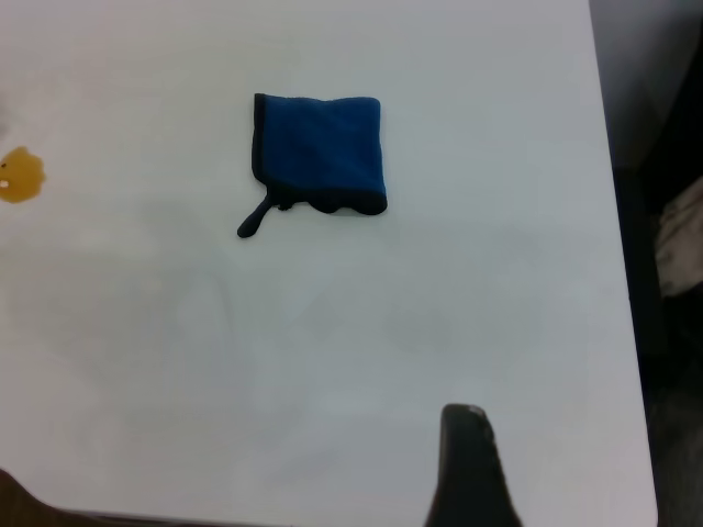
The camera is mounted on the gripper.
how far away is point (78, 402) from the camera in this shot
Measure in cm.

48.2

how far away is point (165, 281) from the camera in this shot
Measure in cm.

52.4

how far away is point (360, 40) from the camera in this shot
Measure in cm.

64.4

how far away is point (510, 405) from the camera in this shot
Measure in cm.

49.2

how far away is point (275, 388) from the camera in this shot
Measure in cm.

49.1

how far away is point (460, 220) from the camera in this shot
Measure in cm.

55.9

